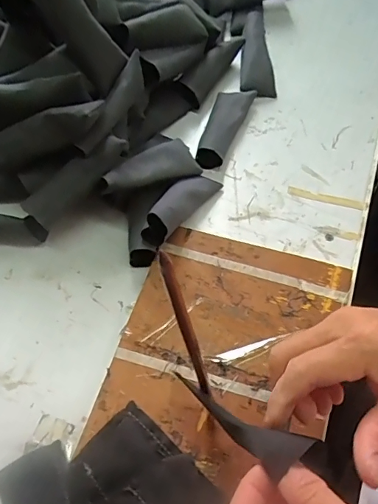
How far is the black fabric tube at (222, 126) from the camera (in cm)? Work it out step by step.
Edges: (240, 91), (202, 168)
True size ≈ 9.1 cm
Apparent size = √((240 − 202)² + (168 − 91)²) = 86 px
Focal length ≈ 440 px
Depth = focal length × true size ÷ apparent size = 440 × 9.1 ÷ 86 = 46.6 cm
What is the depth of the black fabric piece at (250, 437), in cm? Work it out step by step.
Edges: (176, 376), (324, 445)
True size ≈ 9.0 cm
Apparent size = √((324 − 176)² + (445 − 376)²) = 163 px
Depth = focal length × true size ÷ apparent size = 440 × 9.0 ÷ 163 = 24.3 cm
